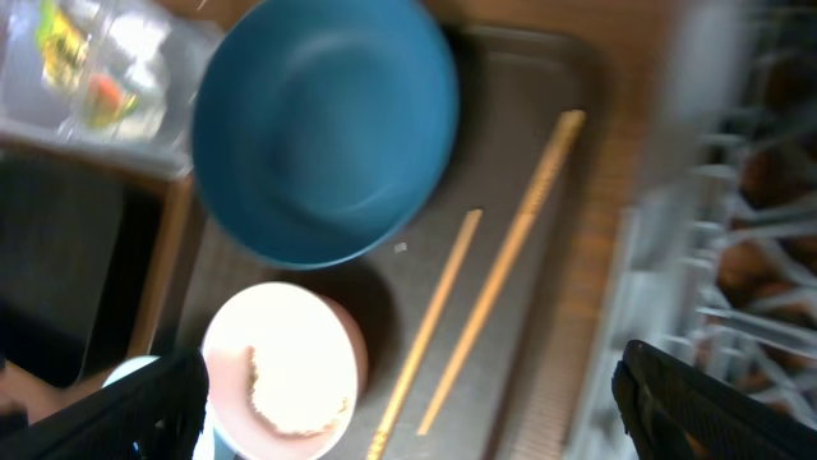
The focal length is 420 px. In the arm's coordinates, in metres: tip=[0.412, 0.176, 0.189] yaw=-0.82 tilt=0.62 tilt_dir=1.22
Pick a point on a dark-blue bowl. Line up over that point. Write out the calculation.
Dark-blue bowl: pixel (324, 120)
Where the gripper would land: (494, 313)
Error right in the image ≈ -0.129 m
Error up in the image ≈ 0.145 m
Image right, in the arm's axes = (cos(yaw), sin(yaw)) = (cos(-0.82), sin(-0.82)) = (0.682, -0.731)
Image up, in the arm's axes = (-sin(yaw), cos(yaw)) = (0.731, 0.682)
Move = error right * image right + error up * image up = -0.129 * (0.682, -0.731) + 0.145 * (0.731, 0.682) = (0.018, 0.193) m
Target = tip + move = (0.412, 0.176) + (0.018, 0.193) = (0.430, 0.369) m
Distance to move = sqrt(0.018^2 + 0.193^2) = 0.194 m
Lined up before moving (within 0.02 m)? 0.194 >= 0.02, so no
